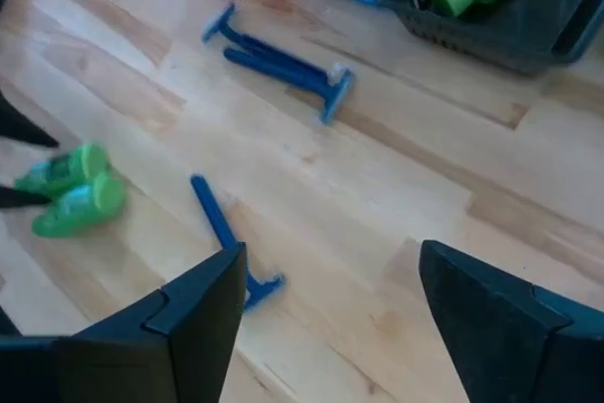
- Tapping the black basket at 528,35 on its right edge sends it which way, away from the centre or toward the centre of the image?
- Toward the centre.
- If the image were rotated a full 360 degrees, which side would the black basket at 528,35 be on, left or right?
- Right.
- Which edge of the image, right or left, is the gripper closer to than the green bottle at 91,203 is?
- Right.
